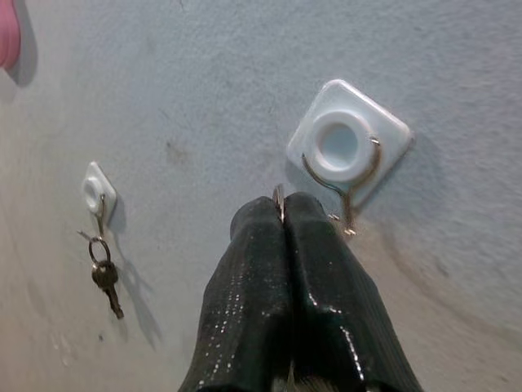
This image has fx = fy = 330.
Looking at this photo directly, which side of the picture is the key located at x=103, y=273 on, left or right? left
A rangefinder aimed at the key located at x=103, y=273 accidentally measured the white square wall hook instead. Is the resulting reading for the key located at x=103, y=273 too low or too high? too low
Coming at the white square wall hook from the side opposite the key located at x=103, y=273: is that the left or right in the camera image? right
